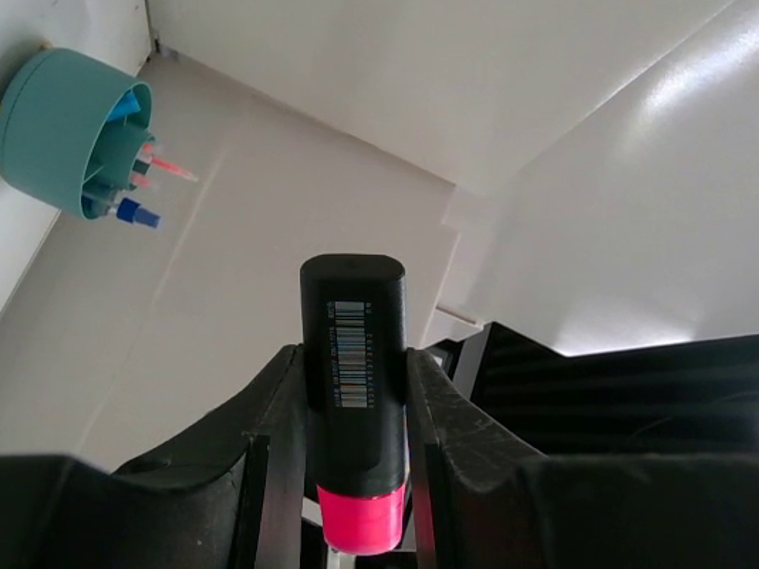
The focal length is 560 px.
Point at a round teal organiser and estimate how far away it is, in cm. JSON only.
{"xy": [61, 147], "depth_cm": 47.7}
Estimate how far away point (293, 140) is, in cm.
90.5
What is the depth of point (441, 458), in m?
0.076
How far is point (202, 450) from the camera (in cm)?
8.0
